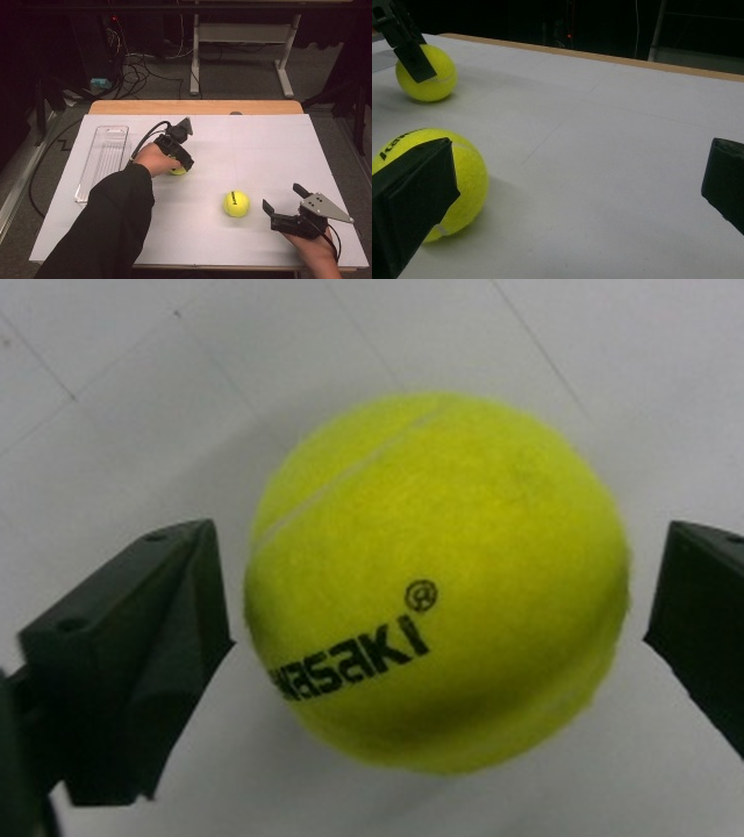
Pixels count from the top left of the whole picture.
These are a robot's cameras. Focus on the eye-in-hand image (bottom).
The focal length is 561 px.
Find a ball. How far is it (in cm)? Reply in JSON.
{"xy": [436, 581], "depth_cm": 8.4}
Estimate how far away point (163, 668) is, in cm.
7.7
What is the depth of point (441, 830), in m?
0.15
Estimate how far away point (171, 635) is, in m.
0.08
